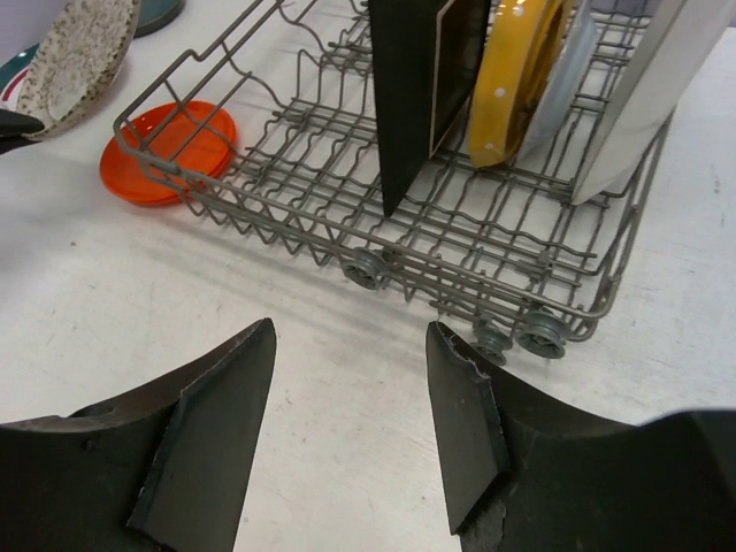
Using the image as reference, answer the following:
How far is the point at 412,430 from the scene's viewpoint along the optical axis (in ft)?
1.080

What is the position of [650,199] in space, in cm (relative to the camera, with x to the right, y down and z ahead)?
(24.8, -7.3, 39.3)

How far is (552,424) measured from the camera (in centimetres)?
6.7

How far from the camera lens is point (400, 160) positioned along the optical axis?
351 millimetres

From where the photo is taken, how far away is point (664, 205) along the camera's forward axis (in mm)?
388

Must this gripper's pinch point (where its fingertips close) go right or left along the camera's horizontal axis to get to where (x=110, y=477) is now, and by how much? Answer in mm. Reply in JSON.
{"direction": "left", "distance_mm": 26}

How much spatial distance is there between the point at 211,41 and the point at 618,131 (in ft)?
1.791

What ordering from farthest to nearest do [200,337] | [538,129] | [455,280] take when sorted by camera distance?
[200,337] > [538,129] > [455,280]

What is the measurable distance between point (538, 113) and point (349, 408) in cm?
26.0

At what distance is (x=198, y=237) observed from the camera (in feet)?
1.474

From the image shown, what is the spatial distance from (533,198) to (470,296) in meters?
0.156

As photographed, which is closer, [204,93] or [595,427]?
[595,427]

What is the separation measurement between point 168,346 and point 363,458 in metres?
0.199

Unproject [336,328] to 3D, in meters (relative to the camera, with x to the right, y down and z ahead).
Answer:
(-0.027, 0.038, 0.378)

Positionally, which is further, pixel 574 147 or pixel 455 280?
pixel 574 147

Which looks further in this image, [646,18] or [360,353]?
[646,18]

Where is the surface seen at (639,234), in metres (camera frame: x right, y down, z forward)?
(0.230, -0.041, 0.378)

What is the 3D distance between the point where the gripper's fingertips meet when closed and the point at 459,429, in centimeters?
6.0

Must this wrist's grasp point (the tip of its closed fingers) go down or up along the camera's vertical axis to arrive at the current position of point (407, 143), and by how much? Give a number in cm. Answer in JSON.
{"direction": "up", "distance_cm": 12.2}

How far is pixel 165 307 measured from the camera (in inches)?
16.34

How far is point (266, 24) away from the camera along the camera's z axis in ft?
2.011

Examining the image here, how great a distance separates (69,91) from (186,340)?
239 mm

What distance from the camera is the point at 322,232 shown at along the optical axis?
1.393ft

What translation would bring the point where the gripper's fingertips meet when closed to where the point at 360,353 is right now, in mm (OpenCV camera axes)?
(0, 41, 214)

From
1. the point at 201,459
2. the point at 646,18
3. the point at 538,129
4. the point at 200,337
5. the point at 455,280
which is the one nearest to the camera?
the point at 201,459

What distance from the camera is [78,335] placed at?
416 mm

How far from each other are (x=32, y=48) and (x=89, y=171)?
0.925ft
